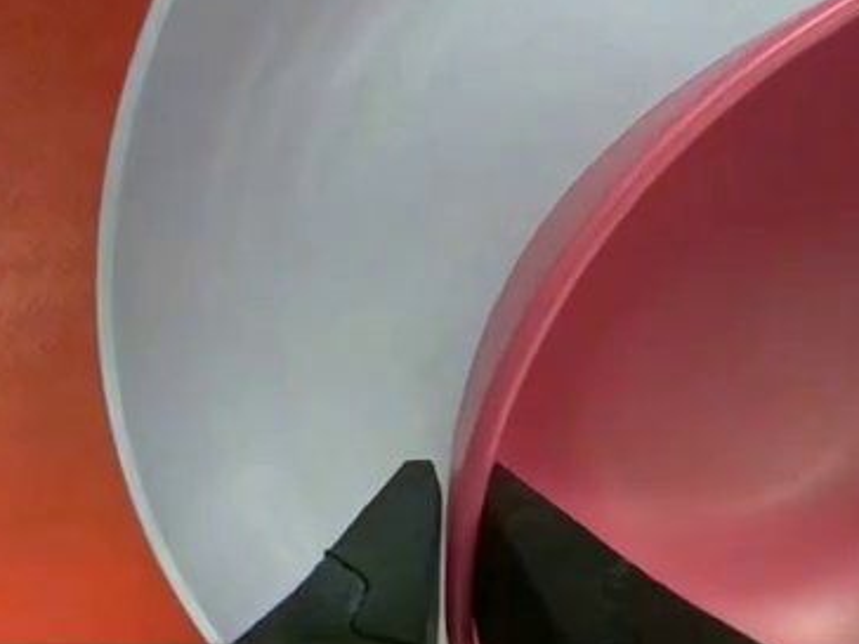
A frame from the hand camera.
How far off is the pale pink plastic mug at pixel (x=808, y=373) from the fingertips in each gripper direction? 0.07 m right / 0.01 m up / 0.03 m forward
